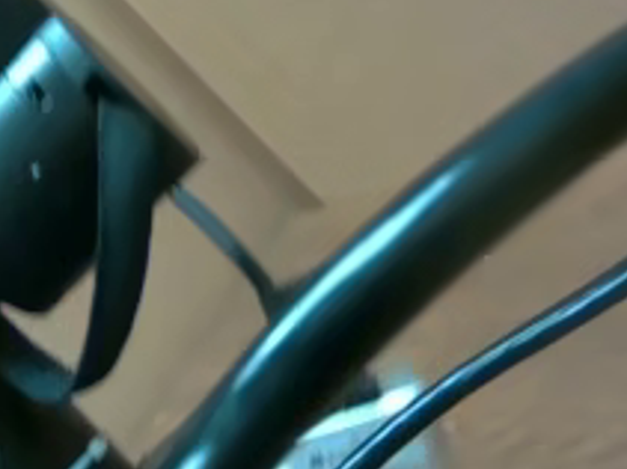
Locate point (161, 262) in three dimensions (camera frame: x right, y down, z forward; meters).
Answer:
(-0.171, 0.032, 1.078)

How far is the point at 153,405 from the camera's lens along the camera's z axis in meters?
1.040

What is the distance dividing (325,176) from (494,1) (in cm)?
36.0

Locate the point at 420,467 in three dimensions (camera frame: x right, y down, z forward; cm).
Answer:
(2.3, 5.3, 22.3)

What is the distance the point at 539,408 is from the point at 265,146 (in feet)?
1.940

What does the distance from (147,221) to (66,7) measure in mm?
904

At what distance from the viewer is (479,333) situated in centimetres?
70.6

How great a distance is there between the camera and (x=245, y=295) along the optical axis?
1077 mm

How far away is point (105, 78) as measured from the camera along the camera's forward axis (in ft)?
0.693

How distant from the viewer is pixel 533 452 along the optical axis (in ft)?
1.914

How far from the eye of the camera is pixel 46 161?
0.213m

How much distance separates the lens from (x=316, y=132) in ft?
3.277

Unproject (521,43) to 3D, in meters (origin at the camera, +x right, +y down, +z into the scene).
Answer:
(0.141, -0.134, 0.748)

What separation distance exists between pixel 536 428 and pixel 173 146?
42.9 centimetres

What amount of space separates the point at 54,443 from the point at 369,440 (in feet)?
0.247

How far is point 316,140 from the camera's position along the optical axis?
101.5cm

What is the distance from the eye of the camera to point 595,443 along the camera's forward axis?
1.815 ft
